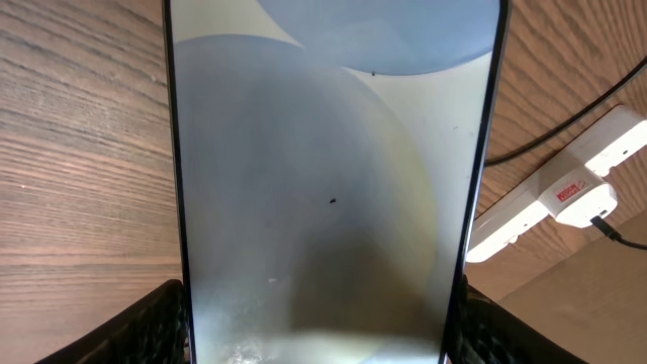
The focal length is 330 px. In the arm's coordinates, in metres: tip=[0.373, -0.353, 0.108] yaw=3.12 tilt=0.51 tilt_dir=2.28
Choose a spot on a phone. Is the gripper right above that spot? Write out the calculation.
Phone: pixel (331, 91)
Going straight down, the gripper lands at: (321, 298)
Gap right in the picture ≈ 0.010 m
Gap up in the picture ≈ 0.052 m
Picture right, in the arm's axes = (cos(yaw), sin(yaw)) = (cos(3.12), sin(3.12)) = (-1.000, 0.022)
Picture up, in the arm's axes = (-sin(yaw), cos(yaw)) = (-0.022, -1.000)
Move = gap right × picture right + gap up × picture up = 0.010 × (-1.000, 0.022) + 0.052 × (-0.022, -1.000) = (-0.011, -0.052) m
Target = tip + move = (0.373, -0.353) + (-0.011, -0.052) = (0.362, -0.405) m
Distance to move = √((-0.011)² + (-0.052)²) = 0.053 m
Lined up (within 0.02 m)? 0.053 ≥ 0.02, so no
